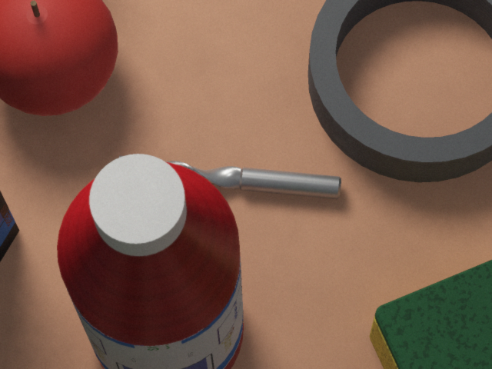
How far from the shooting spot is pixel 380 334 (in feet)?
1.92

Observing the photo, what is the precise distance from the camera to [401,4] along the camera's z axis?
668 millimetres

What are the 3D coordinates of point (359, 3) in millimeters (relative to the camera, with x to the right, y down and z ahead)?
(49, -79, 646)

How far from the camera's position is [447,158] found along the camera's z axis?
616 mm

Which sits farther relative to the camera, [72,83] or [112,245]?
[72,83]

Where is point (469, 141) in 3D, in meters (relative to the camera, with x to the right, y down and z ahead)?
(0.093, -0.018, 0.619)

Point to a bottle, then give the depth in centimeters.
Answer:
[154, 267], 48.4 centimeters

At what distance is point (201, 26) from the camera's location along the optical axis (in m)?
0.67

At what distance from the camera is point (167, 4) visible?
670mm

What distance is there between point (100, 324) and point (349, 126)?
164 mm

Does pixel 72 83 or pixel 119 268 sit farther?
pixel 72 83

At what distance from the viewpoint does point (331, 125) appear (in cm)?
63.2

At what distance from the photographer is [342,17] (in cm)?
64.0

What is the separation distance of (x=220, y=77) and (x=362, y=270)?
0.11 m

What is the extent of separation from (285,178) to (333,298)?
54mm

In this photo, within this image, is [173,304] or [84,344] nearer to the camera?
[173,304]

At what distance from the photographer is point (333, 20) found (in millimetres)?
639
